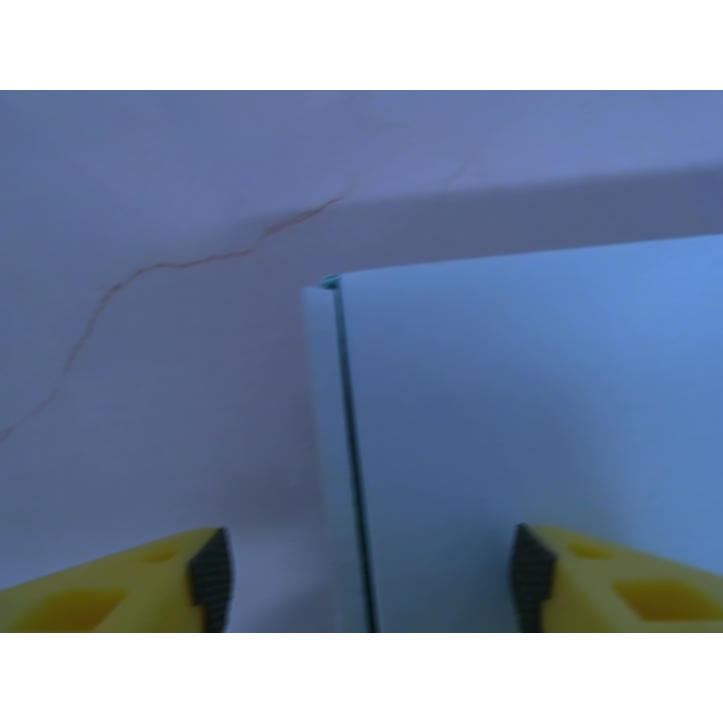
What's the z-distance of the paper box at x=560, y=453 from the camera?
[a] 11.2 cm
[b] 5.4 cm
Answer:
a
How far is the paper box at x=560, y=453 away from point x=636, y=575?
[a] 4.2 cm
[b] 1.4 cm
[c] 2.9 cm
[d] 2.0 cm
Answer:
a
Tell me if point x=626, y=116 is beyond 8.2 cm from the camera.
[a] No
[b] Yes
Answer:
b
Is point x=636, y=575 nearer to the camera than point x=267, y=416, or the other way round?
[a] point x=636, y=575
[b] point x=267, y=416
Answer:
a
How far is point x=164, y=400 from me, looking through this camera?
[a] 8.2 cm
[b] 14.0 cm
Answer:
b
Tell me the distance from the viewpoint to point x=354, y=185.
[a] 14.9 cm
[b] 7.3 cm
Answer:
a
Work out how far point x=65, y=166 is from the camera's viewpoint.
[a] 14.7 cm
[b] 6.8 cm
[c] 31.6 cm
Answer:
a
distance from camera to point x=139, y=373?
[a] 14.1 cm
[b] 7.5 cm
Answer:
a
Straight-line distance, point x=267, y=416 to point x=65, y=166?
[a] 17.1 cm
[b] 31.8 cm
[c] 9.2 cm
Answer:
c
